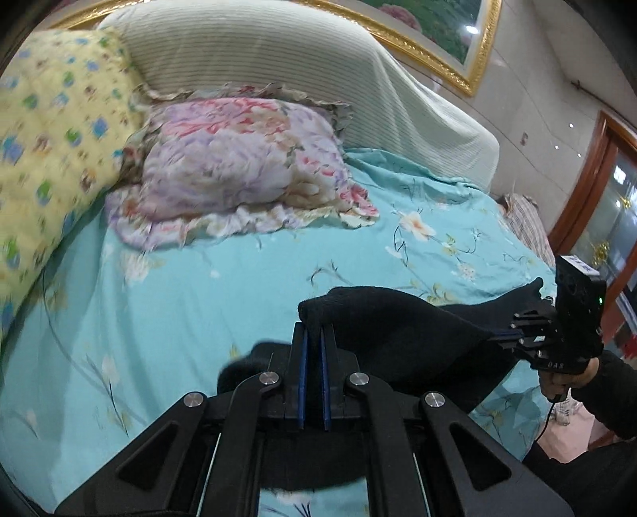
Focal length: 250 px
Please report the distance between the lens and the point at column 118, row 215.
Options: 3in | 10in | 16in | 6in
10in
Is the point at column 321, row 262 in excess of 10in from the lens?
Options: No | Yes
Yes
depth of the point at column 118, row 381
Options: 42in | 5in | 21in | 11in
5in
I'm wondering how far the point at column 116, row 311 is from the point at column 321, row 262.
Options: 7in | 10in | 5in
10in
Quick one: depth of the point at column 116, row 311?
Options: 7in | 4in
7in
